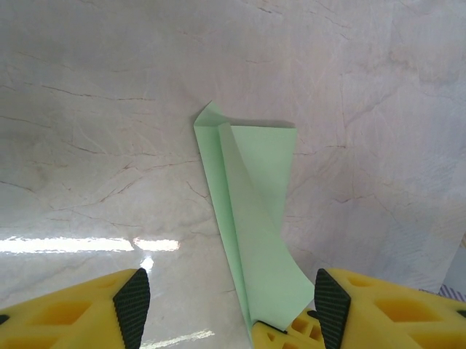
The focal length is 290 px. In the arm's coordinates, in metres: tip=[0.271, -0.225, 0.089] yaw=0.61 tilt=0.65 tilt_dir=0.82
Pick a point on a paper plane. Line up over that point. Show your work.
Paper plane: at (255, 211)
Going straight down, the gripper lands at: (147, 208)
Error right in the picture ≈ 0.059 m
Error up in the picture ≈ -0.012 m
Picture right, in the arm's axes = (cos(yaw), sin(yaw)) = (cos(0.61), sin(0.61)) = (0.820, 0.573)
Picture up, in the arm's axes = (-sin(yaw), cos(yaw)) = (-0.573, 0.820)
Move = error right * picture right + error up * picture up = 0.059 * (0.820, 0.573) + (-0.012) * (-0.573, 0.820) = (0.055, 0.024) m
New position = tip + move = (0.271, -0.225) + (0.055, 0.024) = (0.326, -0.201) m
Distance to move = sqrt(0.055^2 + 0.024^2) = 0.060 m
Lined up before the move (within 0.02 m)? 0.060 >= 0.02, so no
